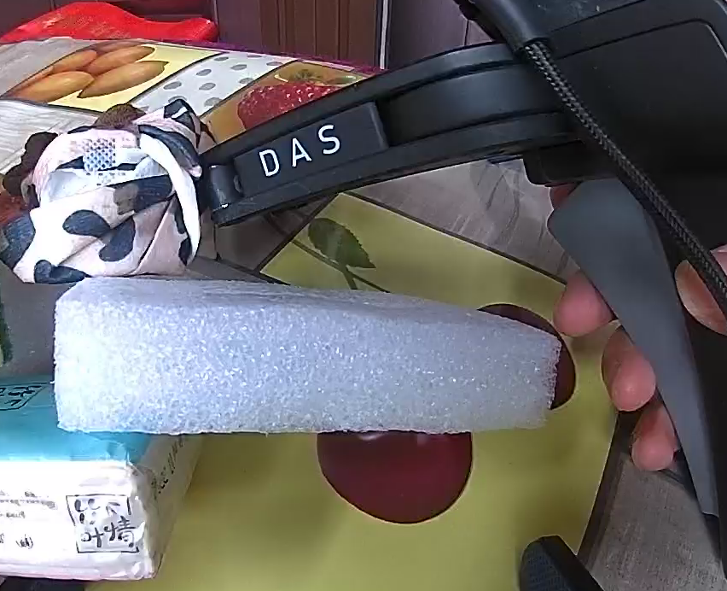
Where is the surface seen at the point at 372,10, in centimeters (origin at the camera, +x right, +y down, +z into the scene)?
(1.4, -24.5, 40.4)

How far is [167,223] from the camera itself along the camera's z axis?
107 mm

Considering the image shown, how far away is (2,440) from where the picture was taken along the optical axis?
6.8 centimetres

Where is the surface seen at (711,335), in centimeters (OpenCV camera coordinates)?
(7.3, 0.4, 9.2)

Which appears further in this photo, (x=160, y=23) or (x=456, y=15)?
(x=160, y=23)

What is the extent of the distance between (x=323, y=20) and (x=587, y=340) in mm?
388

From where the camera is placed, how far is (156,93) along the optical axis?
25.3 cm

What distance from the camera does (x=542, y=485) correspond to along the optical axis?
0.396 feet

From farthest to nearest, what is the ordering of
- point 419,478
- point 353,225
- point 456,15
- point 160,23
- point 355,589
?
point 160,23 > point 456,15 > point 353,225 > point 419,478 > point 355,589

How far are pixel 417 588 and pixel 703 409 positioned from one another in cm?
7.7

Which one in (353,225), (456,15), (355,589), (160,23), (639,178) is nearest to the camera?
(639,178)

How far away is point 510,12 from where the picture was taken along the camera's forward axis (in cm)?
7.8

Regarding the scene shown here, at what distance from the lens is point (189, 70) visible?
0.27m

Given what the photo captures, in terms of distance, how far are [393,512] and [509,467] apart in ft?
0.11

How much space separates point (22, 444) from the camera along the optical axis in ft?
0.22

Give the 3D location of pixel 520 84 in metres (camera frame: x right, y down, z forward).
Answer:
(0.027, -0.037, 0.082)

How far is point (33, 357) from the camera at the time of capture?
13.5cm

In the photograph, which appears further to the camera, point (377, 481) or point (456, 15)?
point (456, 15)

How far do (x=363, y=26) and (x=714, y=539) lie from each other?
43.7 cm

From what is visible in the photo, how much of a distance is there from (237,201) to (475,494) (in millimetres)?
89

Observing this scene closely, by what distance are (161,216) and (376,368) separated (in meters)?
0.06

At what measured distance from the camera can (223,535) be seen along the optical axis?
10.5cm

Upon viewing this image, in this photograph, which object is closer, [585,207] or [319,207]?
[585,207]
